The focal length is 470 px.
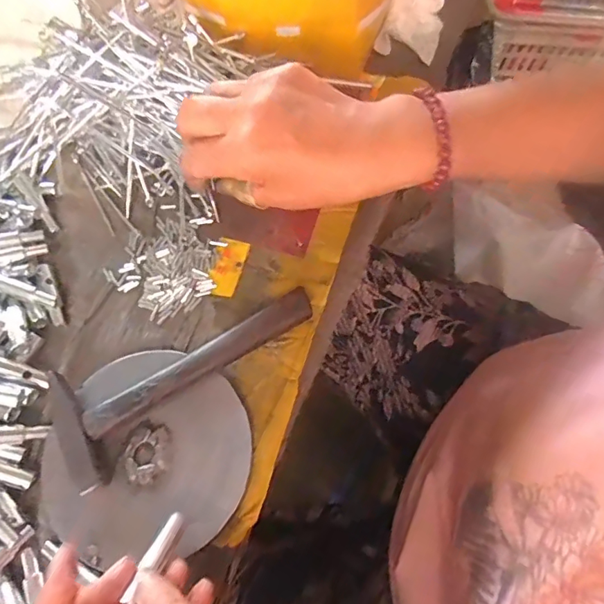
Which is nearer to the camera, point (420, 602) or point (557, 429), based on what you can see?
point (557, 429)

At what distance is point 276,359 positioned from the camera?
314mm

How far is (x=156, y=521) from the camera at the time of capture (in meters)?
0.273

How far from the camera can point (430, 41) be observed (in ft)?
1.341

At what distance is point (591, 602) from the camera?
8.94 inches

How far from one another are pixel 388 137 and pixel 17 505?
0.321 meters

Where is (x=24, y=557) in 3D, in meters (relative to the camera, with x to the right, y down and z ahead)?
(-0.162, 0.149, 0.273)

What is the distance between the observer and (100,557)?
26.8 cm

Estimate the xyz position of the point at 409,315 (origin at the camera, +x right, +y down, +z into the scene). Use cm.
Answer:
(10.9, 1.4, 47.6)

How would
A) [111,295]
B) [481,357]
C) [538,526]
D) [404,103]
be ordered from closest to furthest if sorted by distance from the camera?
[538,526]
[404,103]
[111,295]
[481,357]

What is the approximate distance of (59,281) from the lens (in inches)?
13.66

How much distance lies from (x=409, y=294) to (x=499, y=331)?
0.097m

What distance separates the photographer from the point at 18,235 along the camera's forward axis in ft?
1.131

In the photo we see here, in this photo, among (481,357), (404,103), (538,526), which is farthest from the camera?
(481,357)

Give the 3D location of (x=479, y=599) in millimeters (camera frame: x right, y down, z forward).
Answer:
(108, 180, 284)

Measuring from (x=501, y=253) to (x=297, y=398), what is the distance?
1.726ft

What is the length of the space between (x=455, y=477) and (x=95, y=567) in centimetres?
24.4

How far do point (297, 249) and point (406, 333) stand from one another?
0.181 meters

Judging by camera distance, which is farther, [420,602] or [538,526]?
[420,602]

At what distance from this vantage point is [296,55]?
386 mm

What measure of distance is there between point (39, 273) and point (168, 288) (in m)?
0.096

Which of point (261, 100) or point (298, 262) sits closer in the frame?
point (261, 100)

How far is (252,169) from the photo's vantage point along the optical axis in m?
0.287
